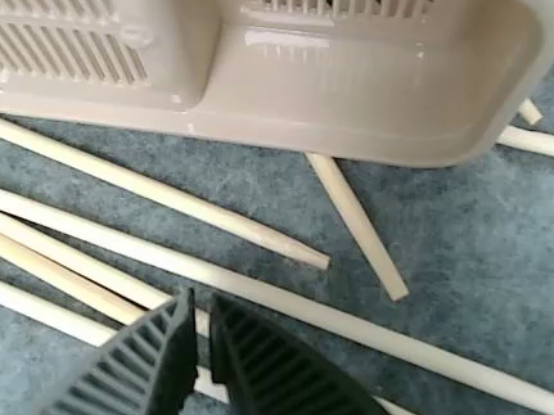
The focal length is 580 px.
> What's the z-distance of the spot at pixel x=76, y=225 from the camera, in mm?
167
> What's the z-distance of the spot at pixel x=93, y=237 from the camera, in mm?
165
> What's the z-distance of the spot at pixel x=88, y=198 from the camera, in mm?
173
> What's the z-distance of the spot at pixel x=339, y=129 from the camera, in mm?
166
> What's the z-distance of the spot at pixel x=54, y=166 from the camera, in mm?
177
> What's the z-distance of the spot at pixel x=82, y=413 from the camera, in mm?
89
